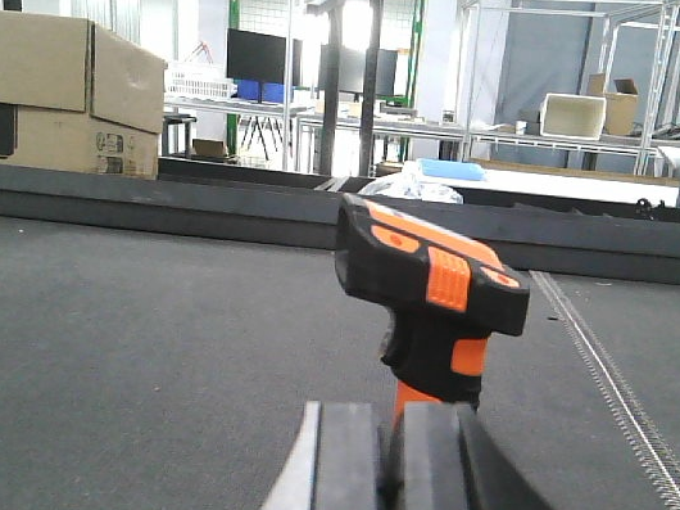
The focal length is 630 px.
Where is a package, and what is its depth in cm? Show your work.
Pixel: (69, 93)
Edge pixels: (60, 168), (74, 19)
Apparent span = sqrt((74 - 60)**2 + (168 - 19)**2) = 150 px
Actual span ~ 21.6 cm
Distance = focal length * actual span / apparent span = 630 * 21.6 / 150 = 90.7 cm
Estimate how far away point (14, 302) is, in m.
0.642
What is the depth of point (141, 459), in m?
0.406
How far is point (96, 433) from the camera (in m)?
0.431
